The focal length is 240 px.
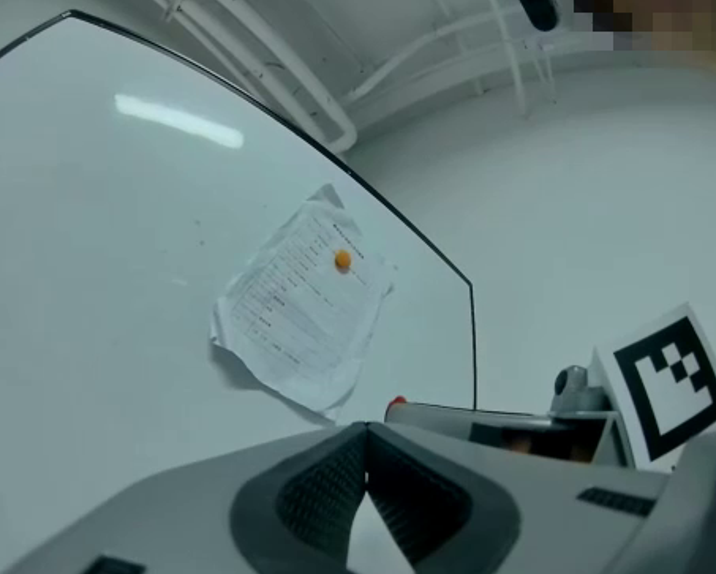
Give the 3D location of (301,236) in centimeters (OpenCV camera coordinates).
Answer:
(-8.0, -7.2, 33.0)

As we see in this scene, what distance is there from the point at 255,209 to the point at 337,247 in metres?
0.14

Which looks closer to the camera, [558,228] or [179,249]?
[179,249]

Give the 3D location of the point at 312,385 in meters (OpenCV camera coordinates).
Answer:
(-0.057, 0.121, 0.278)

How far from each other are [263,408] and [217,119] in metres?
0.39

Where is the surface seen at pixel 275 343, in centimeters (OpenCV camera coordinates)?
(-9.5, 6.5, 26.2)

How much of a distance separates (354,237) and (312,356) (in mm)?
216

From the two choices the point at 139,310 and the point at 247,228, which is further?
the point at 247,228

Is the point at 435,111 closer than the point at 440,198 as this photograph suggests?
No

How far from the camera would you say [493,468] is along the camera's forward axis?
0.06m

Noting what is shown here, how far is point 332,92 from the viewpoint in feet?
4.67

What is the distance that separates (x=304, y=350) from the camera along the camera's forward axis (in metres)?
0.29

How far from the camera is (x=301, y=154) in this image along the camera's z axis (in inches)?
14.77

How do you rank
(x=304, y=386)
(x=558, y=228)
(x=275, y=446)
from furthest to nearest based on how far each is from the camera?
(x=558, y=228) > (x=304, y=386) > (x=275, y=446)

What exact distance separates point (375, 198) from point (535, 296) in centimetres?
80.9

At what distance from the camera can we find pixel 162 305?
0.19 meters

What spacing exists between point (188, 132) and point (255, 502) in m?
0.38

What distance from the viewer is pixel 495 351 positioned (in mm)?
853

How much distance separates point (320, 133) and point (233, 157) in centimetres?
144.6

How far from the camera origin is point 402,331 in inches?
17.28

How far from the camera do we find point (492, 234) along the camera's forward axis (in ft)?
3.49

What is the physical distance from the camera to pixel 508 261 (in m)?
0.97

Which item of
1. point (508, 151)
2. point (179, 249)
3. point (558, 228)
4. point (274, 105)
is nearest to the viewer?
point (179, 249)
